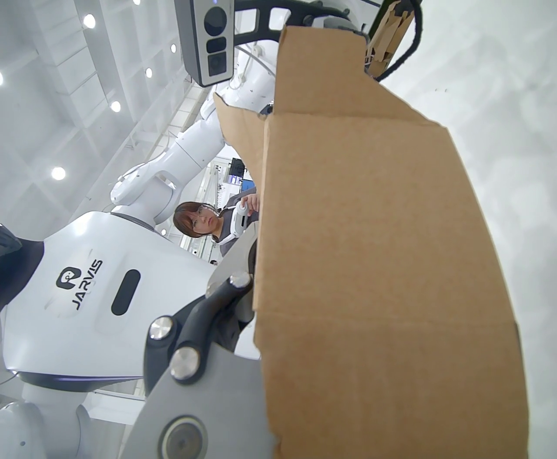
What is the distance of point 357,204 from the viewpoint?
0.220 feet

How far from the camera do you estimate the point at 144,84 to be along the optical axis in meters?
4.85

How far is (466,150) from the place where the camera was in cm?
25.7

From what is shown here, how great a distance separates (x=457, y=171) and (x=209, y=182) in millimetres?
6146

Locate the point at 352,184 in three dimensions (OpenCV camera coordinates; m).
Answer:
(0.028, -0.012, 0.070)

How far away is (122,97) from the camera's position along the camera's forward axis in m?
4.38

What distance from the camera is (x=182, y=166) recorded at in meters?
0.48

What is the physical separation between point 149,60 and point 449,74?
6.61m

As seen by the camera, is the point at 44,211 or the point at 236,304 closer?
the point at 236,304

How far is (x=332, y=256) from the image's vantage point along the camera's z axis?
60 millimetres

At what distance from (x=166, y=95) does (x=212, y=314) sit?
23.453 feet

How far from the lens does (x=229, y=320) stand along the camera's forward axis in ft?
0.24

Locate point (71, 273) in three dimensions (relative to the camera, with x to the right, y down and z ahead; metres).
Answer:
(-0.287, 0.078, 0.282)

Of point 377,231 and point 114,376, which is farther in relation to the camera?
point 114,376

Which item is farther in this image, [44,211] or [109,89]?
[109,89]

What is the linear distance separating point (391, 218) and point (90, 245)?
40.9cm

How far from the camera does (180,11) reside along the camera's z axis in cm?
13.4

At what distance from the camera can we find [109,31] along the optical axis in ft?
11.87

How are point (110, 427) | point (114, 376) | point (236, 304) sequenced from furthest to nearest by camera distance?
1. point (110, 427)
2. point (114, 376)
3. point (236, 304)

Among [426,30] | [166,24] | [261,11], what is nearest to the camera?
[261,11]

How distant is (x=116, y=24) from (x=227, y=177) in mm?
3916

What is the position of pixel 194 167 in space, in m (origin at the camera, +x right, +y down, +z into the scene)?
(-0.183, -0.125, 0.497)

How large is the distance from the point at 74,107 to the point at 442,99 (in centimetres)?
542.6
